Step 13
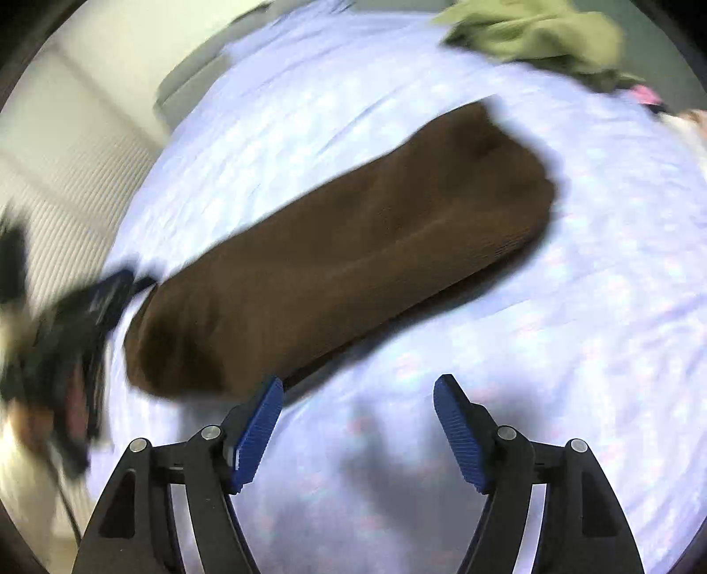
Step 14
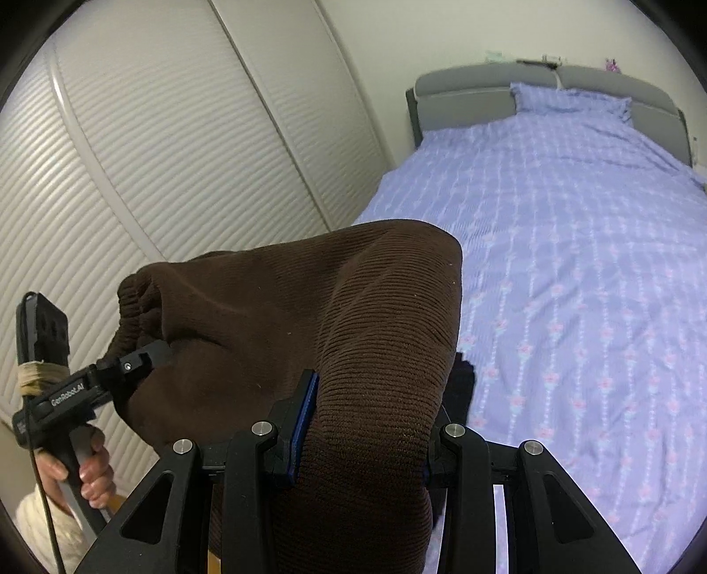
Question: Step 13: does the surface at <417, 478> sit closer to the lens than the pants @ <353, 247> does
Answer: Yes

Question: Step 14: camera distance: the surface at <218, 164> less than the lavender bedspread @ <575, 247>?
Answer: No

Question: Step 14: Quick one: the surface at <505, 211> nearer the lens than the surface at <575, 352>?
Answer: No

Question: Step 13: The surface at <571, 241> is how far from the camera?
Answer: 18.6 centimeters

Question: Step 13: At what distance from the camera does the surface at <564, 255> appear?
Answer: 18.5 centimeters

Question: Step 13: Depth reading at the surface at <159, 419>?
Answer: 28.4 centimeters

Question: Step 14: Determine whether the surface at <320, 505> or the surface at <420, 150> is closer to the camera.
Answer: The surface at <320, 505>

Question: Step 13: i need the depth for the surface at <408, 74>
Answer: 37.6 centimeters

